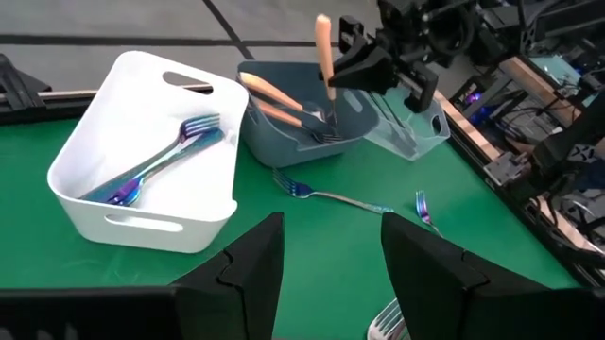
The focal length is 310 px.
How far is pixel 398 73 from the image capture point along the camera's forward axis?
38.2cm

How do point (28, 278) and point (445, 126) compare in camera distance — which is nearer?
point (28, 278)

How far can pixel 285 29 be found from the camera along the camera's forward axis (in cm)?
254.3

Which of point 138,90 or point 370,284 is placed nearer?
point 138,90

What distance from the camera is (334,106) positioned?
0.513 metres

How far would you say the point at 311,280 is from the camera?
0.347m

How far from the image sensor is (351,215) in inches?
17.12

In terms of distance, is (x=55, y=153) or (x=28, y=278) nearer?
(x=28, y=278)

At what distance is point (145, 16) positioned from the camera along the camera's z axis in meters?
1.876

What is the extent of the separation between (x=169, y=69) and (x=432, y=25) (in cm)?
32.5

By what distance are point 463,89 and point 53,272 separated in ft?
9.234

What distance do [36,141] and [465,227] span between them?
61.4 centimetres

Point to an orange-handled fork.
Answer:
(322, 57)

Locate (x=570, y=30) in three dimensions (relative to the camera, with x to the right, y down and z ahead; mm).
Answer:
(345, -186, 395)

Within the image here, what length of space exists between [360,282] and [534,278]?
0.373 metres

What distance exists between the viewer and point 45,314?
0.036 m

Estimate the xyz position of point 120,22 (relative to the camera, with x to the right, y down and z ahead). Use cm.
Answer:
(-106.5, -86.9, 174.3)

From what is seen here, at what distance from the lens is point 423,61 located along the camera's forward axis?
40.4 centimetres
